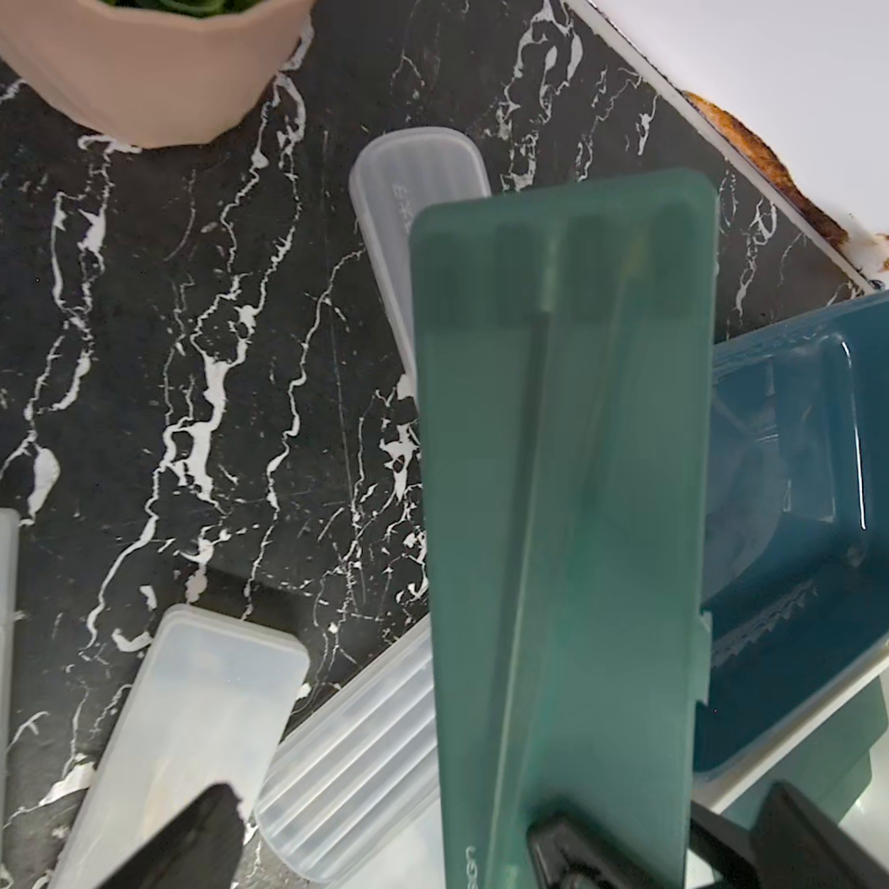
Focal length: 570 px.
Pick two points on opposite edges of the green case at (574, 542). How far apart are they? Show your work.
Physical span ~ 13.8 cm
Edge pixels: (562, 186), (584, 824)
Apparent span = sqrt((584 - 562)**2 + (824 - 186)**2) = 638 px
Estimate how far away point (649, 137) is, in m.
0.383
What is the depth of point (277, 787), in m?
0.287
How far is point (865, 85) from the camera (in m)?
0.370
